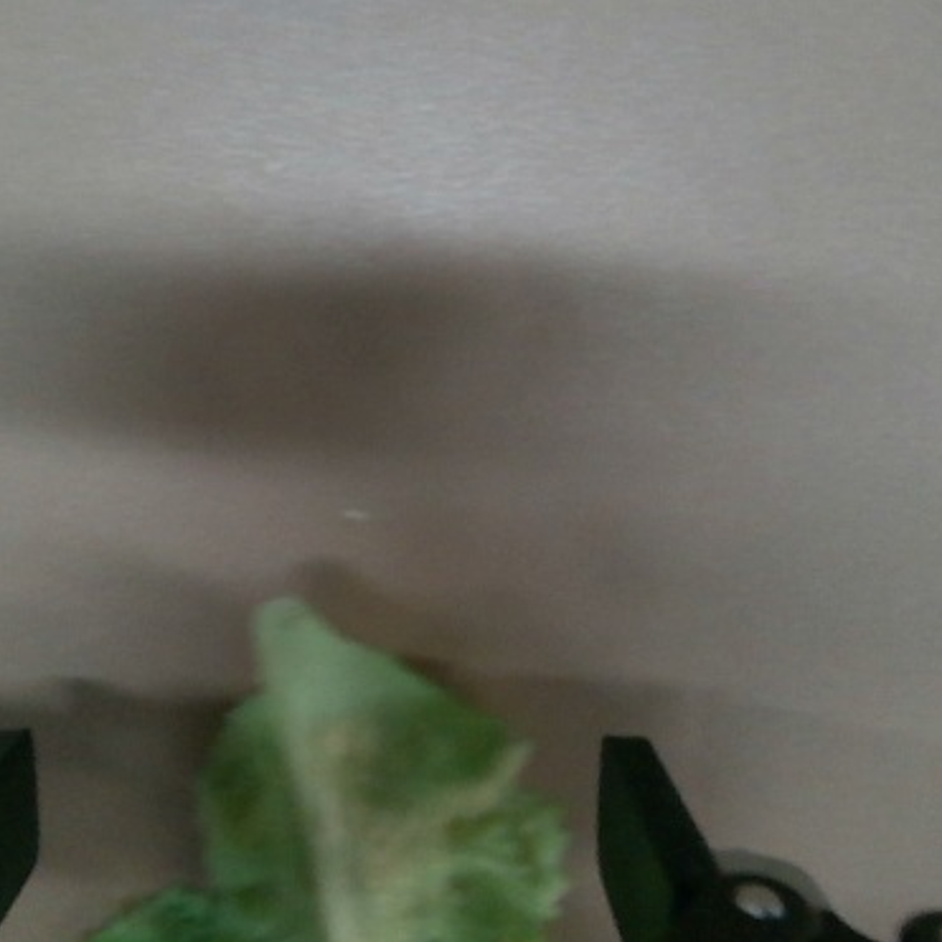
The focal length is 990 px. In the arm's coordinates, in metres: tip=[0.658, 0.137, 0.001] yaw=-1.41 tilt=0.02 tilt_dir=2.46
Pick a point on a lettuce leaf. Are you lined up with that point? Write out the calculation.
Lettuce leaf: at (349, 862)
Going straight down, the gripper lands at: (327, 763)
Offset right in the picture ~ 0.004 m
Offset up in the picture ~ -0.012 m
Picture right, in the arm's axes = (cos(yaw), sin(yaw)) = (cos(-1.41), sin(-1.41)) = (0.160, -0.987)
Picture up, in the arm's axes = (-sin(yaw), cos(yaw)) = (0.987, 0.160)
Move = offset right * picture right + offset up * picture up = 0.004 * (0.160, -0.987) + (-0.012) * (0.987, 0.160) = (-0.011, -0.006) m
Goal = tip + move = (0.658, 0.137) + (-0.011, -0.006) = (0.647, 0.131) m
Distance to move = sqrt((-0.011)**2 + (-0.006)**2) = 0.013 m
Lined up (within 0.02 m)? 0.013 < 0.02, so yes
